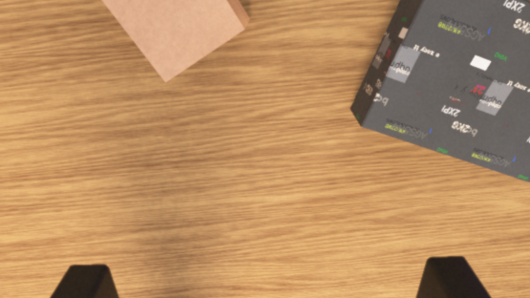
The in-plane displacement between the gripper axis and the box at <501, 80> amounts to 12.4 centimeters right and 1.3 centimeters up.
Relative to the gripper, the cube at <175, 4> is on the left.
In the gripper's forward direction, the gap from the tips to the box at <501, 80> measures 12.1 centimeters.
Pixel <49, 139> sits 21.5 centimeters from the gripper's fingertips.
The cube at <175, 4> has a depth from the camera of 15.4 centimeters.
